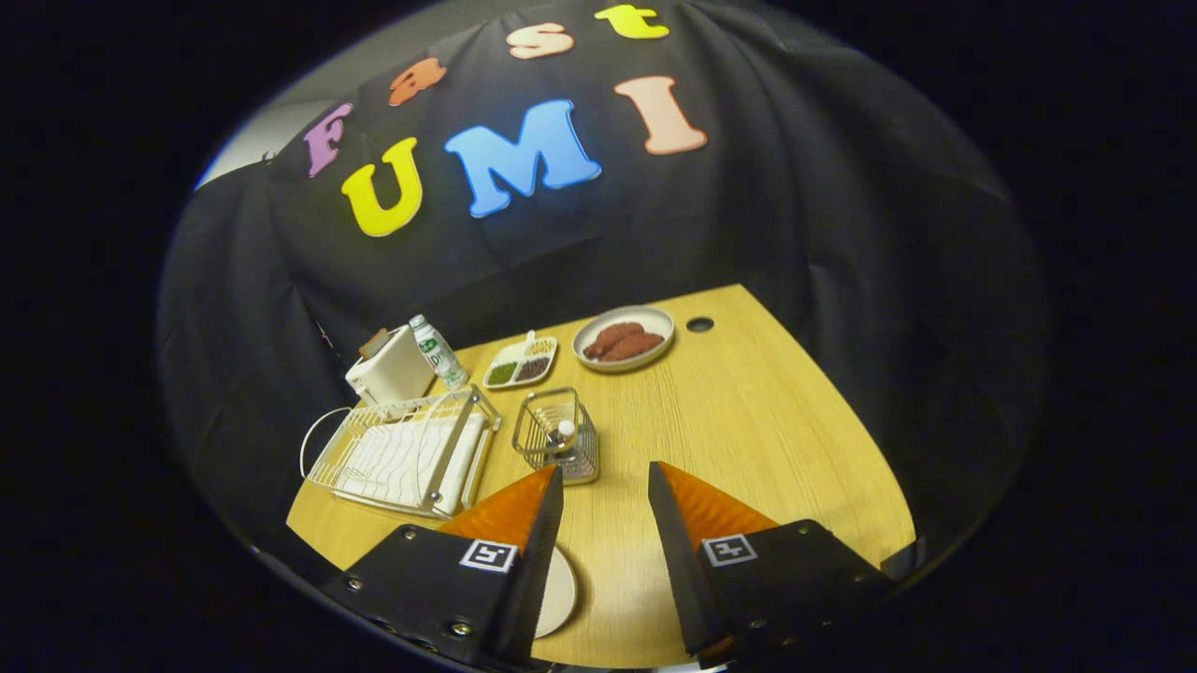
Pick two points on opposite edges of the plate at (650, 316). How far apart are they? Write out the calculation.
True size ≈ 20.7 cm
Edges: (575, 355), (673, 322)
Apparent size = √((673 - 575)² + (355 - 322)²) = 103 px
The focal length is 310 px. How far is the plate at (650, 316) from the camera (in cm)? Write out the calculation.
Distance from the camera = focal length · true size / apparent size = 310 · 20.7 / 103 = 62.3 cm
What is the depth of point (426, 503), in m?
0.273
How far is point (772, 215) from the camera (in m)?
0.636
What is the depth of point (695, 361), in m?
0.495
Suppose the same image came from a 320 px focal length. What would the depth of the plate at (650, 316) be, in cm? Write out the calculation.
Distance from the camera = focal length · true size / apparent size = 320 · 20.7 / 103 = 64.3 cm
